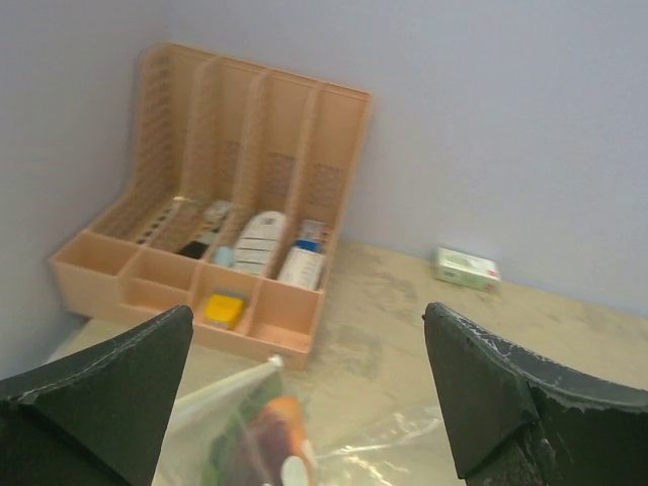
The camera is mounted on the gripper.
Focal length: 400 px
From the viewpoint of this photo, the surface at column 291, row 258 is 62.4 cm away.
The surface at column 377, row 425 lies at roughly 48.1 cm from the camera.
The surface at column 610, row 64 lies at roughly 54.1 cm from the camera.
